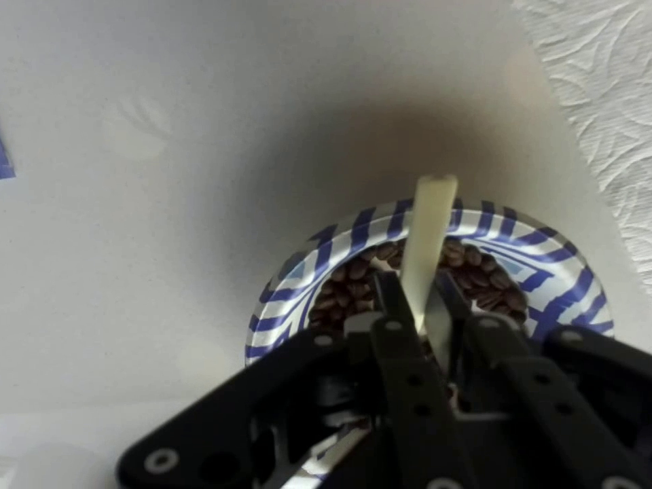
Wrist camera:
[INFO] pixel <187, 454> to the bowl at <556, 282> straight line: 146 mm
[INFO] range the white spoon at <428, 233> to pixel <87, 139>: 143 mm
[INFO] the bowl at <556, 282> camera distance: 181 mm
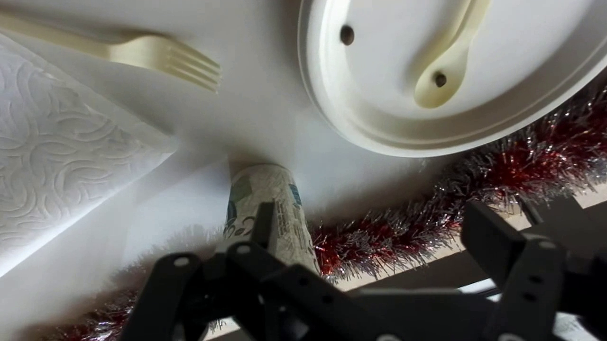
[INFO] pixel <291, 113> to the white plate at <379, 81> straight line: 70 mm
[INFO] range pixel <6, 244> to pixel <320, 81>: 292 mm
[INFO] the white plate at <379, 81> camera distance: 252 mm
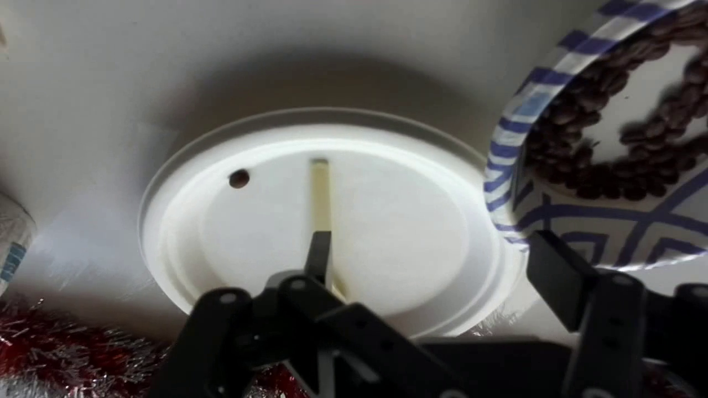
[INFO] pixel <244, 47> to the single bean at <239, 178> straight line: 64 mm
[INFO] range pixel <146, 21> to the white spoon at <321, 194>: 107 mm
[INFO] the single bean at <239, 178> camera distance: 202 mm
